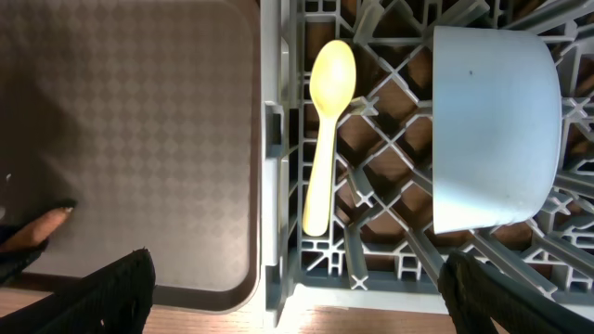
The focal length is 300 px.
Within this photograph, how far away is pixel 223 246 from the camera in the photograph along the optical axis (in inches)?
11.32

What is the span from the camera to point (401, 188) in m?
0.243

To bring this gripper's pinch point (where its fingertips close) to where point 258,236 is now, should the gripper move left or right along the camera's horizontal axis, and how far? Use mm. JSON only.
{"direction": "left", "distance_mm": 32}

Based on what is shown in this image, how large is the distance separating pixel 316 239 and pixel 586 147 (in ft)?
0.729

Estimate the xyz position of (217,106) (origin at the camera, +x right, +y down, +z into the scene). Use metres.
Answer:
(-0.067, -0.052, 0.265)

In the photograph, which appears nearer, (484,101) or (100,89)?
(484,101)

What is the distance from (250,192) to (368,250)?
0.380 ft

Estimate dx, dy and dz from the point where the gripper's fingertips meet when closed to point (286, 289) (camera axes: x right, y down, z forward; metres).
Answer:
(-0.005, 0.053, 0.117)

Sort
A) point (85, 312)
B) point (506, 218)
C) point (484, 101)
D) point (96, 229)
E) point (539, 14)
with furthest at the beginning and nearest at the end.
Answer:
point (96, 229) → point (539, 14) → point (506, 218) → point (484, 101) → point (85, 312)

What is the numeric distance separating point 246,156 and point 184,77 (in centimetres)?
8.8

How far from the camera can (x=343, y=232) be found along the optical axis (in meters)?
0.251

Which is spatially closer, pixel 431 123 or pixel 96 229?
pixel 431 123

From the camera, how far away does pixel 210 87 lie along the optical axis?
0.263 meters

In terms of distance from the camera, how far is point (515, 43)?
0.131 m

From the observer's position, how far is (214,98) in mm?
264

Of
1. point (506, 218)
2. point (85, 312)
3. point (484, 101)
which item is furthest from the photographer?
point (506, 218)

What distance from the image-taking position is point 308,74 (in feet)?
0.778

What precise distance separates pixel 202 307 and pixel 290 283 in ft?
0.392

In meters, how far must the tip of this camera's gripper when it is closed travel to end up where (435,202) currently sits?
0.084

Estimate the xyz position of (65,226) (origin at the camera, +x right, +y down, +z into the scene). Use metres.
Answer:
(-0.233, 0.062, 0.304)

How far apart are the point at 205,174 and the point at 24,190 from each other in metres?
0.193

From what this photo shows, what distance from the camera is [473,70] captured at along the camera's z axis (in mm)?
128

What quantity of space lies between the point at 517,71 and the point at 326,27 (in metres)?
0.149

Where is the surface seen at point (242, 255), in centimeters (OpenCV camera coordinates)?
(-4.9, 8.6, 28.7)

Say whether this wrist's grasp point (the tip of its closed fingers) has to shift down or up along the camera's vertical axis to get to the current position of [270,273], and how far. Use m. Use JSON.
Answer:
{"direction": "down", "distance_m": 0.032}

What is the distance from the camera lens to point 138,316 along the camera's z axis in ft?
0.288

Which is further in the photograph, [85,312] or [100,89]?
[100,89]
